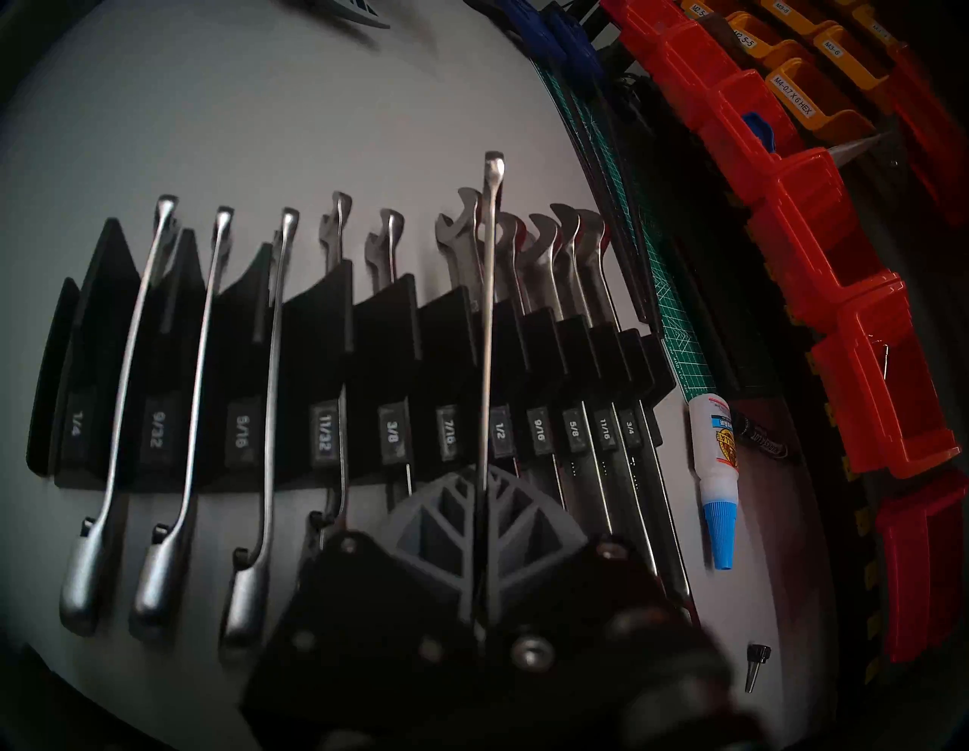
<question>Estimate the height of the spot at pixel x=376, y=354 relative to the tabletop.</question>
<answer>about 28 millimeters</answer>
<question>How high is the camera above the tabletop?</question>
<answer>about 119 millimeters</answer>
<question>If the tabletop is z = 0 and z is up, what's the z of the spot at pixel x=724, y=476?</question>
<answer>about 18 millimeters</answer>
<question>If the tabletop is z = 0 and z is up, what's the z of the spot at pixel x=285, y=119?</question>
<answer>about 0 millimeters</answer>
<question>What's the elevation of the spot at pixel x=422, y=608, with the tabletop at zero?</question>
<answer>about 56 millimeters</answer>
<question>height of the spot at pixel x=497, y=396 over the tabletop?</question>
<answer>about 28 millimeters</answer>
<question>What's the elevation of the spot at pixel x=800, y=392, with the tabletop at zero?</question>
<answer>about 19 millimeters</answer>
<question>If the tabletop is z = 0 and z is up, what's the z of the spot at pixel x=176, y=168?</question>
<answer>about 0 millimeters</answer>
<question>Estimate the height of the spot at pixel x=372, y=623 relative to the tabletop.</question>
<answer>about 55 millimeters</answer>
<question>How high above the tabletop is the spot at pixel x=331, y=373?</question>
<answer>about 31 millimeters</answer>
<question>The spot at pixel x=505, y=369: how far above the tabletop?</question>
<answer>about 33 millimeters</answer>
